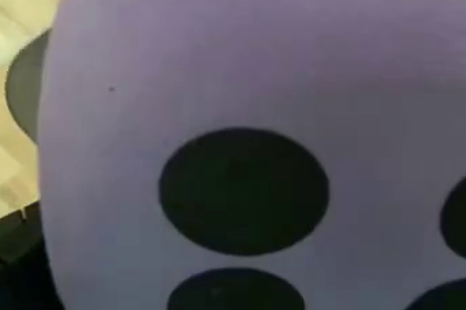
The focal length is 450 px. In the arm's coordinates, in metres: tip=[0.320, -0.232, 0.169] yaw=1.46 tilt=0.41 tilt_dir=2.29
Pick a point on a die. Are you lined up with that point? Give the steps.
Die: pixel (372, 116)
Where the gripper would land: (313, 176)
Error right in the image ~ -0.015 m, ignoring height (the point only appears right of the landing spot because of the viewpoint)
Error up in the image ~ 0.020 m
Image right, in the arm's axes = (cos(yaw), sin(yaw)) = (cos(1.46), sin(1.46)) = (0.111, 0.994)
Image up, in the arm's axes = (-sin(yaw), cos(yaw)) = (-0.994, 0.111)
Move = error right * image right + error up * image up = -0.015 * (0.111, 0.994) + 0.020 * (-0.994, 0.111) = (-0.022, -0.013) m
Target = tip + move = (0.320, -0.232) + (-0.022, -0.013) = (0.298, -0.245) m
Length of the move = sqrt((-0.022)**2 + (-0.013)**2) = 0.026 m
Lined up (within 0.02 m)? 0.026 >= 0.02, so no
